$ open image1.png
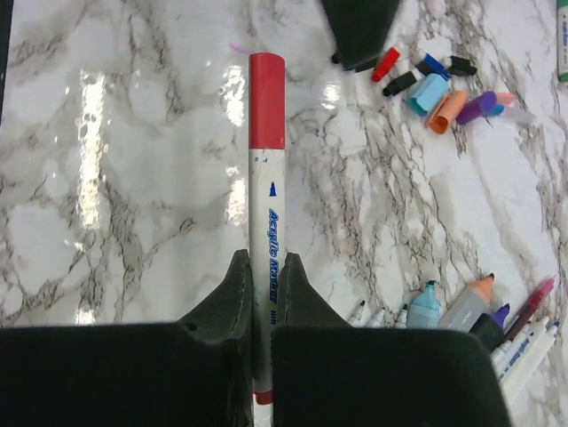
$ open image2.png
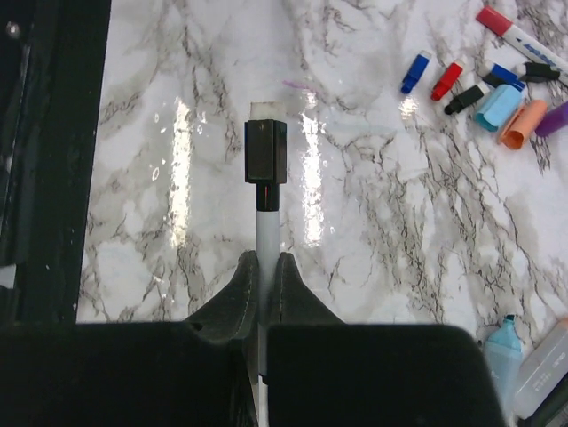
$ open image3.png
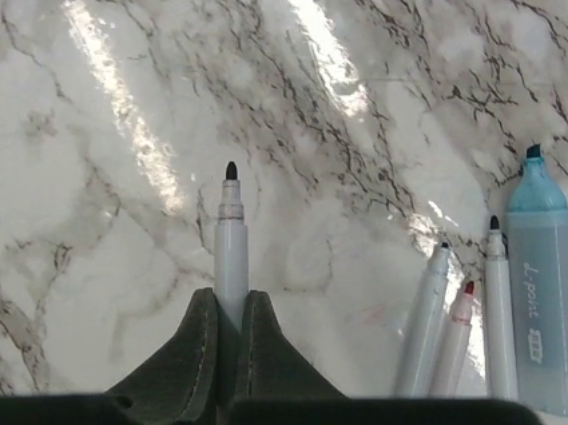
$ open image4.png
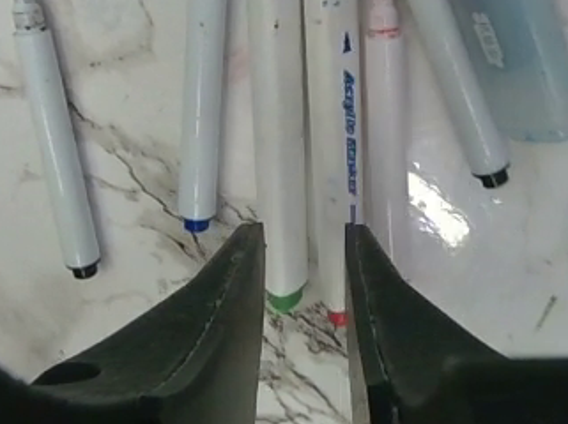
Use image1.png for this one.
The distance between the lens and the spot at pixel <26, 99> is 9 inches.
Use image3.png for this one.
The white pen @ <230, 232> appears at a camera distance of 5 inches.
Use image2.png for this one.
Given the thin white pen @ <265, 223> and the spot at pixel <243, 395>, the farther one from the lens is the thin white pen @ <265, 223>.
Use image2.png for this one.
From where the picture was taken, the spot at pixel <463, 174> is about 12 inches away.
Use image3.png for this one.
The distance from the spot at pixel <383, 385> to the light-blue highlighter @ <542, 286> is 3 inches.
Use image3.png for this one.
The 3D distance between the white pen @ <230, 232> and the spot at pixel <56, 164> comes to 6 inches.
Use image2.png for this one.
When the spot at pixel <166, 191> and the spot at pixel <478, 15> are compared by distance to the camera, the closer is the spot at pixel <166, 191>.
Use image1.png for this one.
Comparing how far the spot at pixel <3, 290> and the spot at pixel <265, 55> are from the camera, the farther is the spot at pixel <3, 290>.
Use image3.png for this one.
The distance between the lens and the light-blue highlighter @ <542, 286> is 8 inches.
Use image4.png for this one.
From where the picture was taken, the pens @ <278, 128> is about 7 inches away.
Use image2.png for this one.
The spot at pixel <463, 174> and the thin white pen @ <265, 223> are 9 inches apart.
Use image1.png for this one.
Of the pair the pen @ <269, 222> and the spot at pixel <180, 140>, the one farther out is the spot at pixel <180, 140>.
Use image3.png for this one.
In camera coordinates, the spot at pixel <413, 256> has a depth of 9 inches.
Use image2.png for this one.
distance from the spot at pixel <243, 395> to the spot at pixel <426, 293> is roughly 9 inches
